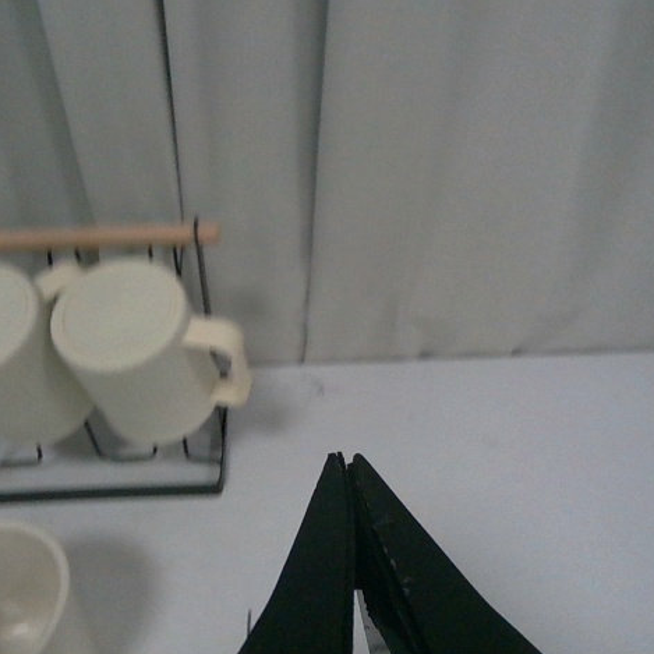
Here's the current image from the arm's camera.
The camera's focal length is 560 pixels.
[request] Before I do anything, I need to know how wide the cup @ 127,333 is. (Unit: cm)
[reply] It's about 7.3 centimeters across.
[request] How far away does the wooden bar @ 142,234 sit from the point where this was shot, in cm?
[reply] Maybe 34.9 centimeters.
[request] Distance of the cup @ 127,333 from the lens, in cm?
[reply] It's roughly 28.7 centimeters from the lens.
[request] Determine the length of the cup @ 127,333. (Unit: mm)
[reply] It comes to about 115 millimeters.
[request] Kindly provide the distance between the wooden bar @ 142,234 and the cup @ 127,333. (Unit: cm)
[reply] ~8.9 centimeters
